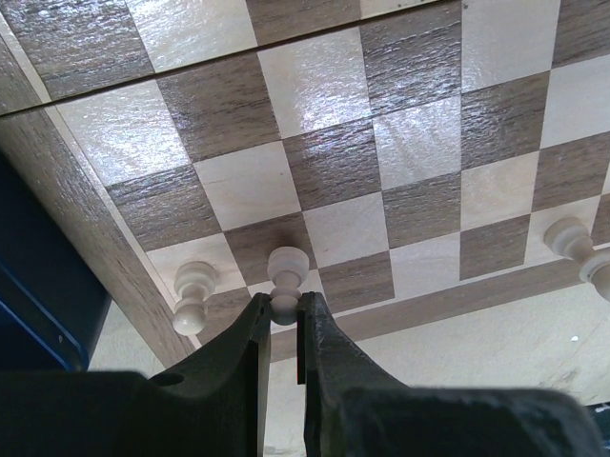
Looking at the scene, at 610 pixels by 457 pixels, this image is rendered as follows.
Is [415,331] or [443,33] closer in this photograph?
[443,33]

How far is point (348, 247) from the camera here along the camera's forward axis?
0.545 feet

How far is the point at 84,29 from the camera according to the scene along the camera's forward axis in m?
0.110

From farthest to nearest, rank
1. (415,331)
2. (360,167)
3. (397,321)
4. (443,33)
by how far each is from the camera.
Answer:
(415,331) → (397,321) → (360,167) → (443,33)

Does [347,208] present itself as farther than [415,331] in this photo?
No

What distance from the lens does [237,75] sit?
0.122 m

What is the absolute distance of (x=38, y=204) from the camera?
0.139 m

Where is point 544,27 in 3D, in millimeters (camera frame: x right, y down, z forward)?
(74, -62, 124)

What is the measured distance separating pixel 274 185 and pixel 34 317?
86 millimetres

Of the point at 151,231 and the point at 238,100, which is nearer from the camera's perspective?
the point at 238,100

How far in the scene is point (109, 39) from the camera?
0.113m

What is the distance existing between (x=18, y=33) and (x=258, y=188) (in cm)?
7.9

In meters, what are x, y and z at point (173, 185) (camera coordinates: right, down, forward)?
(-0.045, -0.015, 0.140)

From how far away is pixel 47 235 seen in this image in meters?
0.139

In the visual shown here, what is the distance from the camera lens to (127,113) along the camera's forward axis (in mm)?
125

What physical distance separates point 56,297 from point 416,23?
143 mm

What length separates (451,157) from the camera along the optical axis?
0.148m

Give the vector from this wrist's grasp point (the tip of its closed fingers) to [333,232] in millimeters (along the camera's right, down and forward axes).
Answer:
(16, -25, 13)

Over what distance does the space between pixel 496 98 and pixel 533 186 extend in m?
0.045

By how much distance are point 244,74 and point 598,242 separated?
173 millimetres

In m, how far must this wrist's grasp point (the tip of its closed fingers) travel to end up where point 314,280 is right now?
0.028

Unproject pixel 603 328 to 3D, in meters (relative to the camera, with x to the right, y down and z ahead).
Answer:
(0.201, 0.068, 0.268)

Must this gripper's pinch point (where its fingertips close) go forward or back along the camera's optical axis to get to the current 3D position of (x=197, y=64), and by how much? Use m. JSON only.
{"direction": "back", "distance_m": 0.029}

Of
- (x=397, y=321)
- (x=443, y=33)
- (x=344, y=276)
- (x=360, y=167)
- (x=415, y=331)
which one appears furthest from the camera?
(x=415, y=331)

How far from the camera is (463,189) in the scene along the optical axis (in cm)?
15.7

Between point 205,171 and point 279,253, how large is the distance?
0.135 feet

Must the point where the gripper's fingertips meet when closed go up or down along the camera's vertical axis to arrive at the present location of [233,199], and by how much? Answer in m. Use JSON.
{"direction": "up", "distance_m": 0.037}
